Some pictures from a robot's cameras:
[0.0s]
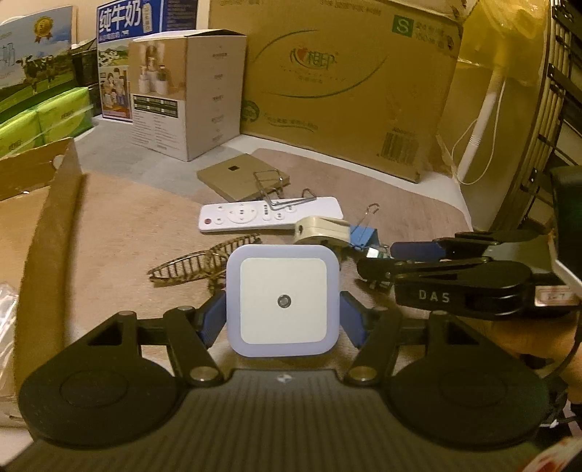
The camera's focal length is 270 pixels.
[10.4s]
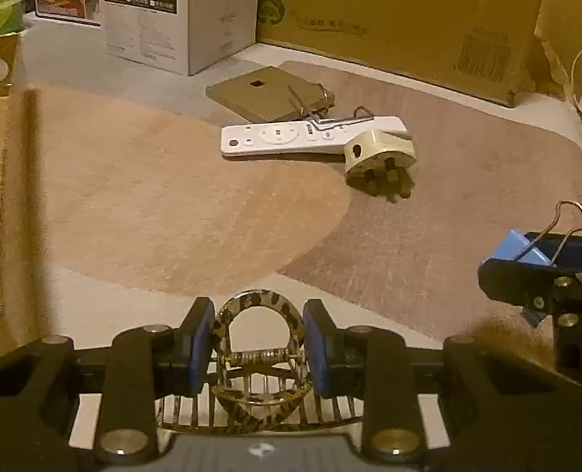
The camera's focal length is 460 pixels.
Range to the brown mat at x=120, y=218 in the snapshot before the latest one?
26.2cm
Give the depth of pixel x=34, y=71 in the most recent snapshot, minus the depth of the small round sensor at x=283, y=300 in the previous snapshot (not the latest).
29.1cm
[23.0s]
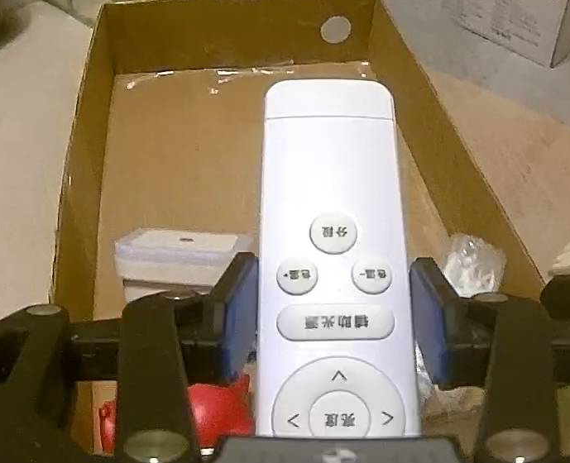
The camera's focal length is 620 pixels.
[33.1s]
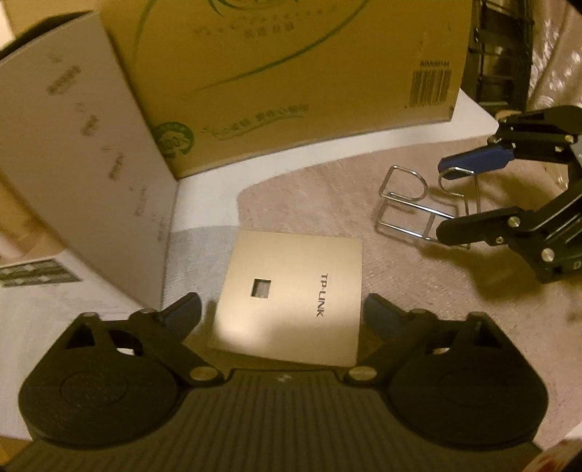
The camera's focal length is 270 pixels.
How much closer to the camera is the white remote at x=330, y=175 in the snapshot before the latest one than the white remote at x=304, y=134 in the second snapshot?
18.7cm
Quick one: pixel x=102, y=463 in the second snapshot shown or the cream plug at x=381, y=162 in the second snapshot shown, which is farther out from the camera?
the cream plug at x=381, y=162 in the second snapshot shown
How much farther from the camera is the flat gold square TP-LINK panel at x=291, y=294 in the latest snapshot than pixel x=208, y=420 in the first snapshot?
11.7cm
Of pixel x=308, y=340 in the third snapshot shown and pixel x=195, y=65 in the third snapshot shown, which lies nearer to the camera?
pixel x=308, y=340 in the third snapshot shown
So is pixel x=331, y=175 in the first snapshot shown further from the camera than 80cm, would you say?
no
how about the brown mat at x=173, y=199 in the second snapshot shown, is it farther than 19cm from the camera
yes
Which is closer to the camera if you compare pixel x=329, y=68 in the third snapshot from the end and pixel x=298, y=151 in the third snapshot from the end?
pixel x=298, y=151 in the third snapshot from the end
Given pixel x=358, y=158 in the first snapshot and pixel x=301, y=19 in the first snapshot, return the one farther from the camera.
pixel x=358, y=158 in the first snapshot
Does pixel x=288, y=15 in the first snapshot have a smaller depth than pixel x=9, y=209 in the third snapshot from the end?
no
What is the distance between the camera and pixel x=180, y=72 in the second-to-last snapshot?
46.8cm
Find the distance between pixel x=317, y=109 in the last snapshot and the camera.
22.5cm
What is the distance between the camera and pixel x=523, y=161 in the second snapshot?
39.1cm
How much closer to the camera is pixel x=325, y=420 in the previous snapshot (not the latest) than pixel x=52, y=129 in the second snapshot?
21.2cm
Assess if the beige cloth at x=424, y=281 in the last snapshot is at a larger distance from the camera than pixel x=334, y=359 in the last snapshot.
yes
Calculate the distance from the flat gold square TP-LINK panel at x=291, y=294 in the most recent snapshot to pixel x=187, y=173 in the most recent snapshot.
16.1cm
